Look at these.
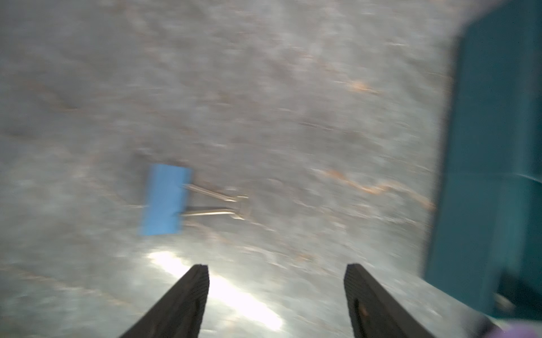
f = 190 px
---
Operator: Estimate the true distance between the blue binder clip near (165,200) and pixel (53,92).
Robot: 11.1 cm
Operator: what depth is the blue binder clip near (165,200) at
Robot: 15.1 cm
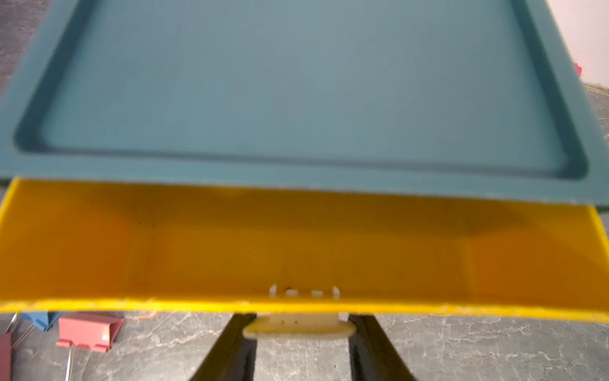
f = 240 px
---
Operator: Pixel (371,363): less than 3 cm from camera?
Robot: No
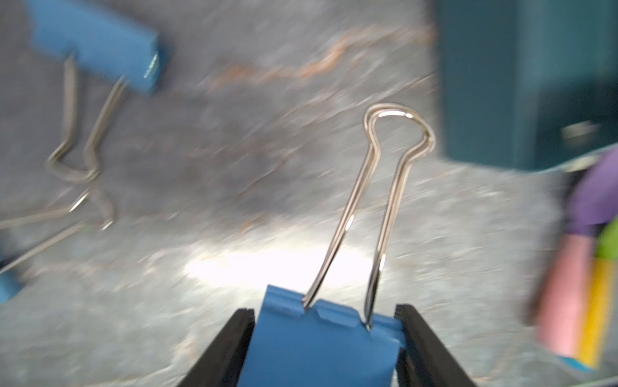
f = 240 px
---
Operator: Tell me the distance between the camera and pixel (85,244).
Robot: 14.1 cm
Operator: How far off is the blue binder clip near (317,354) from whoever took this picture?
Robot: 7.7 cm
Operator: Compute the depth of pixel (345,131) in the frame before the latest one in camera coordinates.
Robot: 6.8 cm
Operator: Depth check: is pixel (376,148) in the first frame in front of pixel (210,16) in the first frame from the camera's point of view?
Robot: No
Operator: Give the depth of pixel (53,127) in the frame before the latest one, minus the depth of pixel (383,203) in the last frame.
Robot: -11.6 cm
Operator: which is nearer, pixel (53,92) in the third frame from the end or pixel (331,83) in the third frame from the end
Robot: Pixel (53,92) in the third frame from the end
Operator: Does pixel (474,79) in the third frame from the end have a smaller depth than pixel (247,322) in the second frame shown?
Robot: No
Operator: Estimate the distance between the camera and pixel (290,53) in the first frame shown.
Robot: 19.6 cm
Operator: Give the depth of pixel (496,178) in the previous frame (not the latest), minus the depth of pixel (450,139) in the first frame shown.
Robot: -18.1 cm
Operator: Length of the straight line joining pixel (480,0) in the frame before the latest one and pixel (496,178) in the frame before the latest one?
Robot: 7.1 cm
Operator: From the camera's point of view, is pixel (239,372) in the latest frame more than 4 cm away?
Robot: Yes
